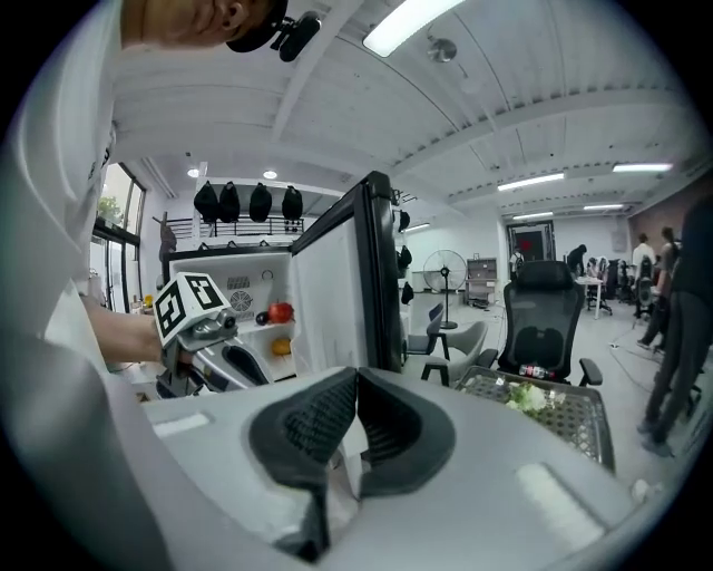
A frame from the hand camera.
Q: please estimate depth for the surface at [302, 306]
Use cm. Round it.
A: 48
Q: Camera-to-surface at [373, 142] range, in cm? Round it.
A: 192
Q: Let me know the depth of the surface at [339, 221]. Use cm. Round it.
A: 23
